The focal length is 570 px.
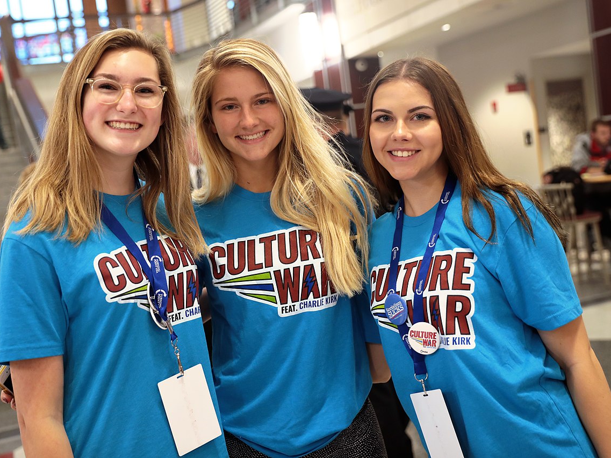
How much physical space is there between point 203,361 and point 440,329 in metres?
0.58

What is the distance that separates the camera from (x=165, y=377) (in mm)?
1337

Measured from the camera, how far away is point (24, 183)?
4.50 feet

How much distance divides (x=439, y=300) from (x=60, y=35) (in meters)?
13.1

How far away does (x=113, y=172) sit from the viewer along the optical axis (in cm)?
143

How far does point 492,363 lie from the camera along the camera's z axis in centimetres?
129

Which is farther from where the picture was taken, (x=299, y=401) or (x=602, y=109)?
(x=602, y=109)

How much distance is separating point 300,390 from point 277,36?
35.3ft

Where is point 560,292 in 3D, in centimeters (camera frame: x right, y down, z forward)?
(58, 14, 130)

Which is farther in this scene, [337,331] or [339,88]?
[339,88]

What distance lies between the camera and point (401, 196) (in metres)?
1.66

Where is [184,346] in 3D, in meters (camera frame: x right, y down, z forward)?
(-0.29, 0.28, 1.38)

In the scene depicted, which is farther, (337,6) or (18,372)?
(337,6)

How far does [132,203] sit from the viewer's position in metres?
1.45

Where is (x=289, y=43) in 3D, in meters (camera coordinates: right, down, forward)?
(-0.30, -3.54, 10.94)

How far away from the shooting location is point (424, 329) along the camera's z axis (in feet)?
4.38

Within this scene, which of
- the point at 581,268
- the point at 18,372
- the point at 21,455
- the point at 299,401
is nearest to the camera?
the point at 18,372

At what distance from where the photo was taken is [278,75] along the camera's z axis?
163 cm

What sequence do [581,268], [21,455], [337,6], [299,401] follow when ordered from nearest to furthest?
[299,401] → [21,455] → [581,268] → [337,6]

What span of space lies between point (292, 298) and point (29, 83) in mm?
6253

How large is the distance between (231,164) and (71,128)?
51 cm

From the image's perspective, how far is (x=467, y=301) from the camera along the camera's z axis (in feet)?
4.30

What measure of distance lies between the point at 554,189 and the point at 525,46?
4920 millimetres
